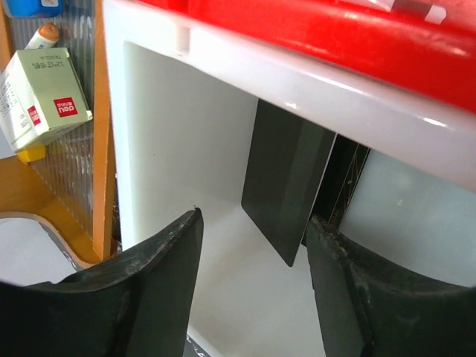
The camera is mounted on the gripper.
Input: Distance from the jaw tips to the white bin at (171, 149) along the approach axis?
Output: 7mm.
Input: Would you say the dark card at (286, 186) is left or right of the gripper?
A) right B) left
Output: A)
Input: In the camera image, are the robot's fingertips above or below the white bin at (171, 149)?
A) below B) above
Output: A)
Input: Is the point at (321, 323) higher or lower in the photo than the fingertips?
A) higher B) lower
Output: B)
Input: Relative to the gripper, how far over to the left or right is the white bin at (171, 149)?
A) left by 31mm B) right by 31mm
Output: A)
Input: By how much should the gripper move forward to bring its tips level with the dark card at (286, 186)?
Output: 19mm.
